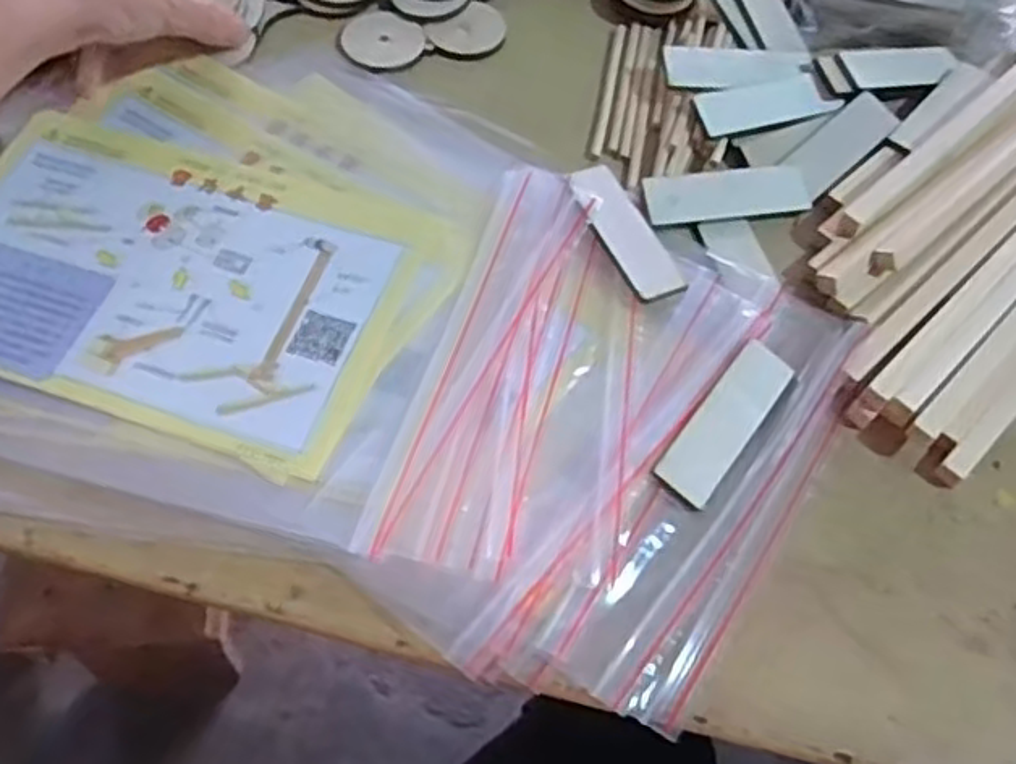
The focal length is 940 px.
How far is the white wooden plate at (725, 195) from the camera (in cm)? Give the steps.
Endpoints: (643, 203), (806, 186)
True size ≈ 7.7 cm
Size in pixels = √((806 − 643)² + (203 − 186)²) = 164 px
Depth = focal length × true size ÷ size in pixels = 940 × 7.7 ÷ 164 = 44.1 cm
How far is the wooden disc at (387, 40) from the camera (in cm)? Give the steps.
Endpoints: (337, 40), (426, 40)
True size ≈ 4.7 cm
Size in pixels = 426 − 337 = 89 px
Depth = focal length × true size ÷ size in pixels = 940 × 4.7 ÷ 89 = 49.6 cm
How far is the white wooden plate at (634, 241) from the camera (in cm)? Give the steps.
Endpoints: (583, 169), (667, 295)
True size ≈ 6.9 cm
Size in pixels = √((667 − 583)² + (295 − 169)²) = 151 px
Depth = focal length × true size ÷ size in pixels = 940 × 6.9 ÷ 151 = 43.0 cm
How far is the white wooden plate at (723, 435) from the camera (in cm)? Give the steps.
Endpoints: (775, 354), (675, 493)
True size ≈ 7.0 cm
Size in pixels = √((775 − 675)² + (493 − 354)²) = 171 px
Depth = focal length × true size ÷ size in pixels = 940 × 7.0 ÷ 171 = 38.5 cm
